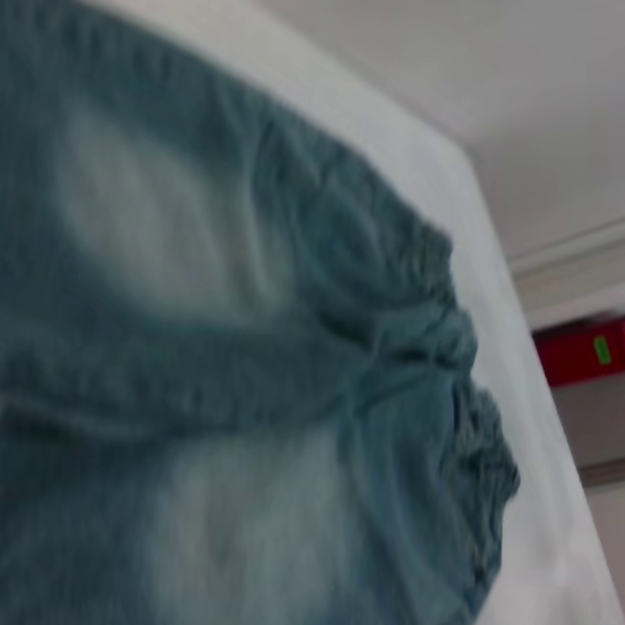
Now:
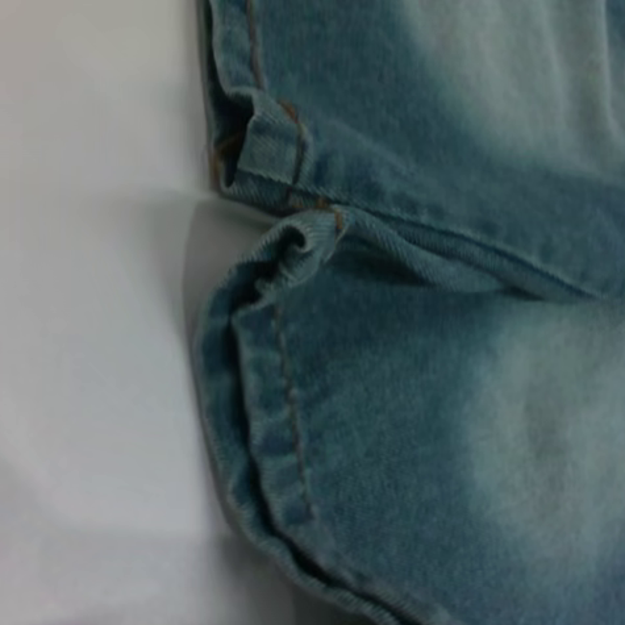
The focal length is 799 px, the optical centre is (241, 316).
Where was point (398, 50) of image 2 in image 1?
[60, 249]
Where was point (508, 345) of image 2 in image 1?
[184, 475]
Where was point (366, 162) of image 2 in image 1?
[26, 347]
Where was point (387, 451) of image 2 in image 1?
[71, 586]
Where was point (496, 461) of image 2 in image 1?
[179, 577]
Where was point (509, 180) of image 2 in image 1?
[170, 341]
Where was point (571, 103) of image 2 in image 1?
[227, 270]
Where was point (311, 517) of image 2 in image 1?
out of view
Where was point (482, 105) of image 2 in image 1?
[144, 283]
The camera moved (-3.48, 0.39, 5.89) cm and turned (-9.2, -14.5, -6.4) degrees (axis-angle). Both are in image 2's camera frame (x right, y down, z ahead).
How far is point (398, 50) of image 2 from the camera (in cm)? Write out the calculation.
In image 1: (60, 249)
Lens distortion: small
Corrected for the turn = (60, 249) rotated by (9.2, 14.5, 6.4) degrees = (279, 111)
Shift in x = 279 - 398 = -119 px
Pixels from centre = 279 - 241 = 38 px
Depth = (focal length * move right - pixels from centre * move ahead) / shift = (799 * (-3.48) - 38 * 5.89) / (-119) = (-2780.52 - 223.82) / (-119) = -3004.34 / (-119) = 25.2 cm
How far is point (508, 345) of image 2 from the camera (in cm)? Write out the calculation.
In image 1: (184, 475)
Lens distortion: small
Corrected for the turn = (184, 475) rotated by (9.2, 14.5, 6.4) degrees = (377, 349)
Shift in x = 377 - 508 = -131 px
Pixels from centre = 377 - 241 = 136 px
Depth = (focal length * move right - pixels from centre * move ahead) / shift = (799 * (-3.48) - 136 * 5.89) / (-131) = (-2780.52 - 801.04) / (-131) = -3581.56 / (-131) = 27.3 cm
